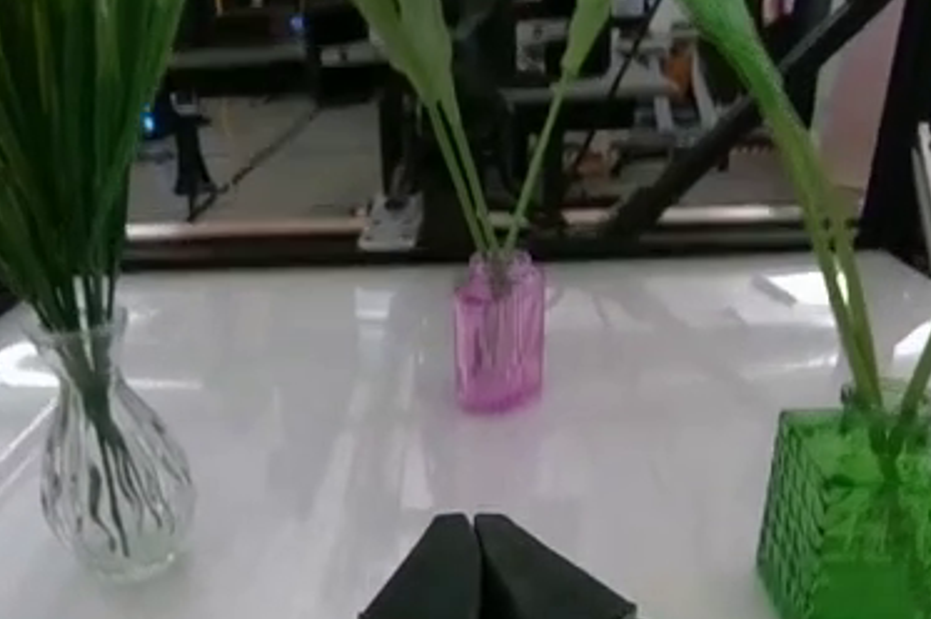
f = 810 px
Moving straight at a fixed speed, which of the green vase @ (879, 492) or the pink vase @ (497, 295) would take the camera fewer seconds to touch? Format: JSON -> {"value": "the green vase"}
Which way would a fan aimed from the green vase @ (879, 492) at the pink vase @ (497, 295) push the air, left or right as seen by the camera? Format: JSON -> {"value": "left"}
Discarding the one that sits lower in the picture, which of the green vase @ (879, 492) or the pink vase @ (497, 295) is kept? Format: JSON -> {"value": "the pink vase"}
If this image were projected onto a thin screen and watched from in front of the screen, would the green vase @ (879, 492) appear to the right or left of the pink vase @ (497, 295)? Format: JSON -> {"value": "right"}
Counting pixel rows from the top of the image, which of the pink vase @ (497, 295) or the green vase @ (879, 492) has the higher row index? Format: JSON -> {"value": "the green vase"}
